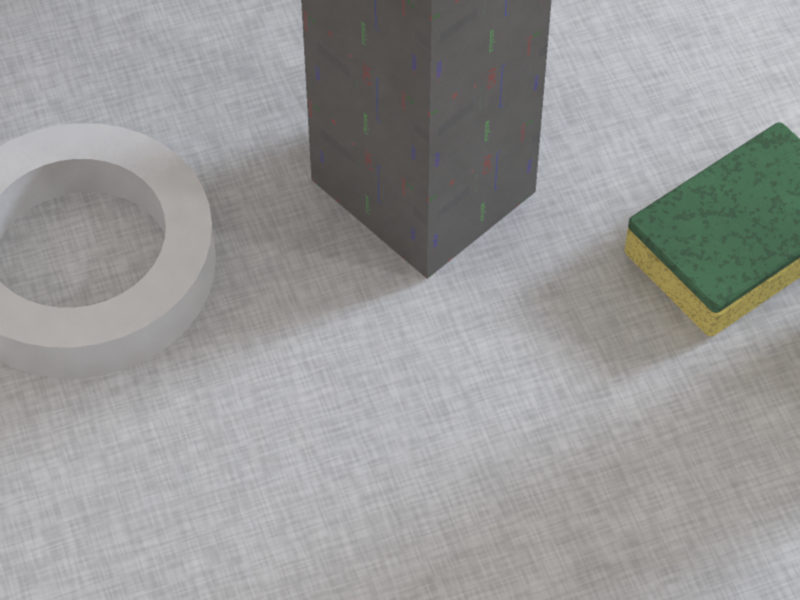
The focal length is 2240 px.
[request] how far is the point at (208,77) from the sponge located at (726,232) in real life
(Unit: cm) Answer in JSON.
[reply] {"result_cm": 24.6}
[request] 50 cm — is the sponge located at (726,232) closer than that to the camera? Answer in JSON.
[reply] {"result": false}
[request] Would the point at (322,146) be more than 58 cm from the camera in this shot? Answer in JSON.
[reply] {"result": true}
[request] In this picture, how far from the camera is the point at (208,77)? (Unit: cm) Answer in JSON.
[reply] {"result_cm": 101.1}
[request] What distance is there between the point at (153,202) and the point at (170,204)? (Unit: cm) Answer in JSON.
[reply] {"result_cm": 1.6}
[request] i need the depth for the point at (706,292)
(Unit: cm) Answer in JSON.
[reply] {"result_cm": 91.7}
